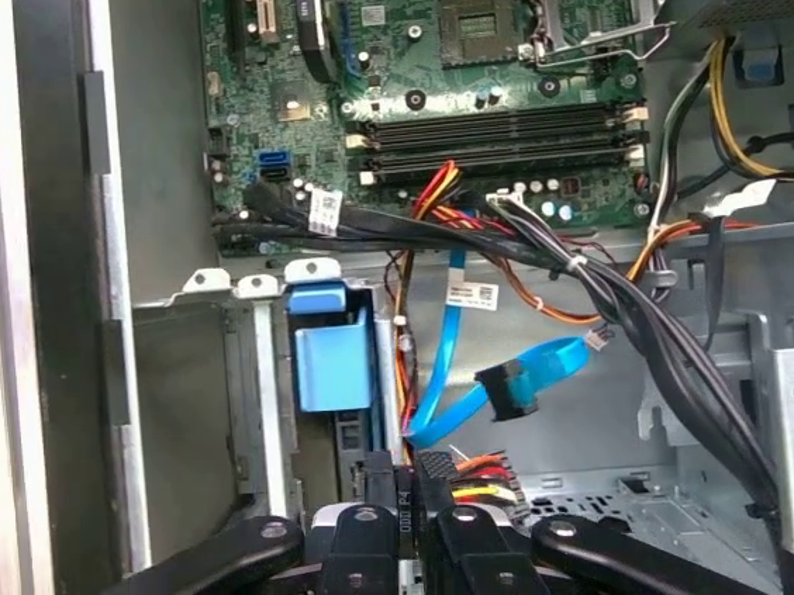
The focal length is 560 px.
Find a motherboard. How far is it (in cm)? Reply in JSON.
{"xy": [377, 49], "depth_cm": 31.7}
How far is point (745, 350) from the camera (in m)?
0.307
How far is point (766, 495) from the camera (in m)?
0.189
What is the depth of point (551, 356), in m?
0.199
